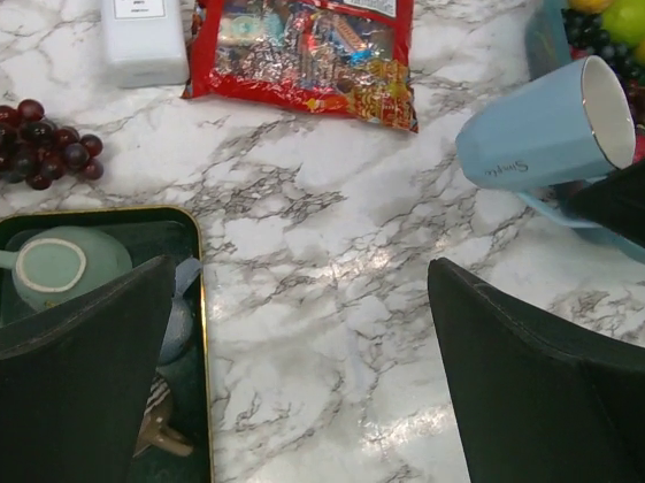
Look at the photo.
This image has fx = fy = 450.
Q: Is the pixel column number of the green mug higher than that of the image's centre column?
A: no
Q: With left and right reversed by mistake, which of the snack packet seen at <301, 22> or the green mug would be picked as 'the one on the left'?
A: the snack packet
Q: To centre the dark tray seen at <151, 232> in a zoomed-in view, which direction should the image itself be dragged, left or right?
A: right
